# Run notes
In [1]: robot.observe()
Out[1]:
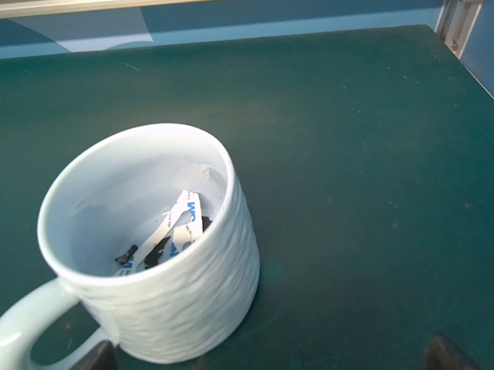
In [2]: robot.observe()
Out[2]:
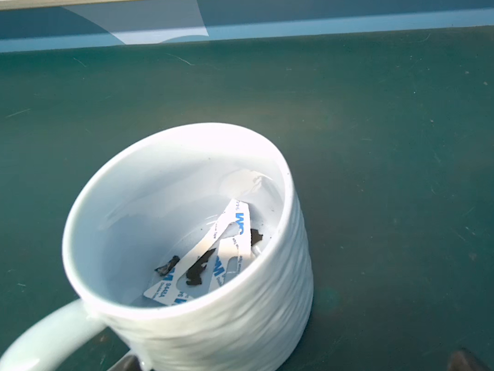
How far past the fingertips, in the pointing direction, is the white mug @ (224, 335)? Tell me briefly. 1.7 cm more.
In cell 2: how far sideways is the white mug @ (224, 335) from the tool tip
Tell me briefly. It's 2.1 cm to the left.
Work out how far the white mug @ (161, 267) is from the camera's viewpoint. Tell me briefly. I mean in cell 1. It's 12.2 cm away.
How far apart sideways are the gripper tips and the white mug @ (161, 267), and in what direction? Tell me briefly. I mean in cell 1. Probably 3.8 cm to the left.
